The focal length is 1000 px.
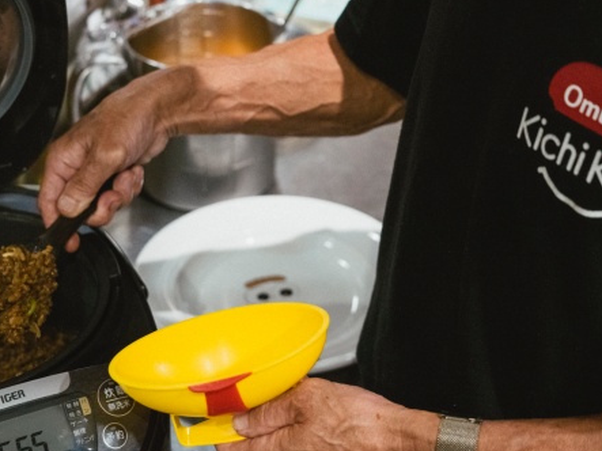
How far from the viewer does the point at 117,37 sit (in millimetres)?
1629

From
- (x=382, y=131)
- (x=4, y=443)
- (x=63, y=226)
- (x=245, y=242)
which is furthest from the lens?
(x=382, y=131)

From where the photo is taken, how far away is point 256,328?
87cm

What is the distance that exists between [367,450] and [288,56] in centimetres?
50

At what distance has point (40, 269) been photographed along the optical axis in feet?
3.22

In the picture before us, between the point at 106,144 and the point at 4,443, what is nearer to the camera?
the point at 4,443

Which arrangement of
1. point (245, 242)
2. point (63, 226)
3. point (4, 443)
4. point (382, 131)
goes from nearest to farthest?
point (4, 443) → point (63, 226) → point (245, 242) → point (382, 131)

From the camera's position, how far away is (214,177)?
1493 mm

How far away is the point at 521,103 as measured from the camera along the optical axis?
88cm

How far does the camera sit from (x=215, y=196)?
4.98ft

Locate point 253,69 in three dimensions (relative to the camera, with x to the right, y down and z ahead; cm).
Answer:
(-6, -19, 120)

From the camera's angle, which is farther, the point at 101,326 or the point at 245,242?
the point at 245,242

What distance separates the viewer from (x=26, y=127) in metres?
1.03

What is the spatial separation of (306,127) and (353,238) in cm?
25

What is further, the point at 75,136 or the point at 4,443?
the point at 75,136

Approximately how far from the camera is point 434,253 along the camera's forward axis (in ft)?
3.33

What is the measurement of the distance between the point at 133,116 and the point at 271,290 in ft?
1.22

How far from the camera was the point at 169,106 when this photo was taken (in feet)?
3.79

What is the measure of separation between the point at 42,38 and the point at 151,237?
1.71ft

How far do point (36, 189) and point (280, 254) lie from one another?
1.40 ft

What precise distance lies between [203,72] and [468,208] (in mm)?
387

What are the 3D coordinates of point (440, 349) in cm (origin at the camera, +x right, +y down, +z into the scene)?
(14, 12, 103)

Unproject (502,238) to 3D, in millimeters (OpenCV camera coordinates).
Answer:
(181, 11, 929)
